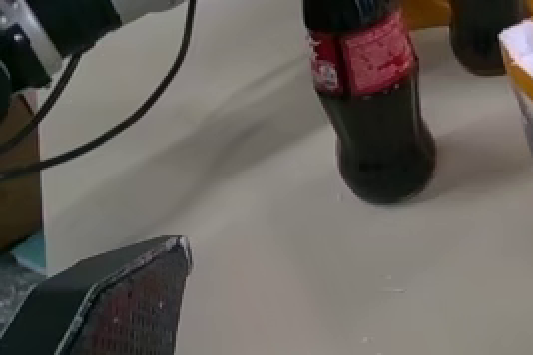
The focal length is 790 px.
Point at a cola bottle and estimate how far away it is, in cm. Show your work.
Position in the image: (362, 44)
Edge pixels: (310, 42), (404, 24)
Span in the image = sqrt((404 - 310)^2 + (42 - 24)^2) = 96 px
True span ≈ 4.7 cm
Distance = focal length * true span / span in the image = 790 * 4.7 / 96 = 38.7 cm
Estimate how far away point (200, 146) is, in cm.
52.3
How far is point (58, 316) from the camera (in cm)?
7.1
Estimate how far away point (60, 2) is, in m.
0.417
